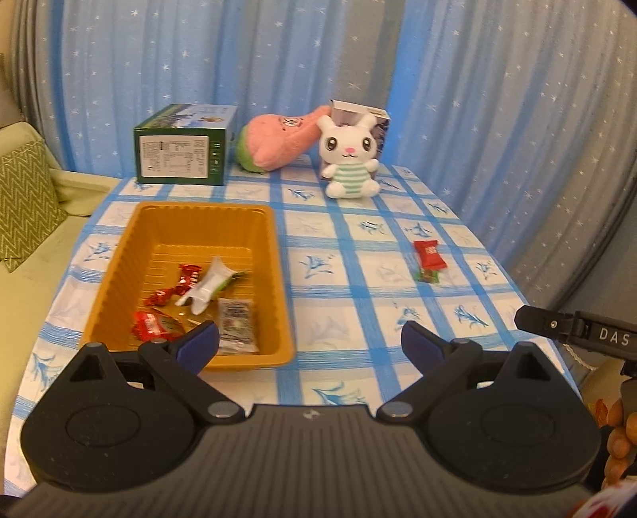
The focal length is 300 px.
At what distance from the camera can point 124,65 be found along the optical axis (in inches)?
29.91

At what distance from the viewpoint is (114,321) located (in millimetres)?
276

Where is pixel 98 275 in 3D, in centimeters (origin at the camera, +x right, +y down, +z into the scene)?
(-31.7, 3.4, 36.1)

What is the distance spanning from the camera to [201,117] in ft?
1.948

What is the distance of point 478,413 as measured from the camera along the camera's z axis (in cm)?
5.2

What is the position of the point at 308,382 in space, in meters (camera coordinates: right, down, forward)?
(-0.003, 0.146, 0.313)

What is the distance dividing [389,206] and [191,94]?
0.706 meters

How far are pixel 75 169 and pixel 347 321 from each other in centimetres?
138.9

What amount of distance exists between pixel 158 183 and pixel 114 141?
67.8 centimetres

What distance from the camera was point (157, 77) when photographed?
2.565ft

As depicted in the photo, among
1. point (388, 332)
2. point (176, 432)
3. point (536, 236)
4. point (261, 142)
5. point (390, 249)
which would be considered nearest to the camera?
point (176, 432)

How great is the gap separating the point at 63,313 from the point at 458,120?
3.443ft

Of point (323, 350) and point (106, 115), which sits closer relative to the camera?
point (323, 350)

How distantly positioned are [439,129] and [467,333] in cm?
68.5

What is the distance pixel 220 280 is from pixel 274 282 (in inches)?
3.38

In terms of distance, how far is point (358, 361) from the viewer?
344 millimetres

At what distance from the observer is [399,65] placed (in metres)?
0.743

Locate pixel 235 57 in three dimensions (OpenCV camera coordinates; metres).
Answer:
(-0.234, -0.611, 0.767)

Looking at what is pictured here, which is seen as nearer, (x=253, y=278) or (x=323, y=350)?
(x=323, y=350)

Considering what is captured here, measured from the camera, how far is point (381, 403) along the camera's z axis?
11.89 inches

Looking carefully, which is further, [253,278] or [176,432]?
[253,278]

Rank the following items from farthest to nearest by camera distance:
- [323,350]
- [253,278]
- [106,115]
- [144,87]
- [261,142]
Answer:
[106,115]
[144,87]
[261,142]
[253,278]
[323,350]

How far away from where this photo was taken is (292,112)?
0.880 m
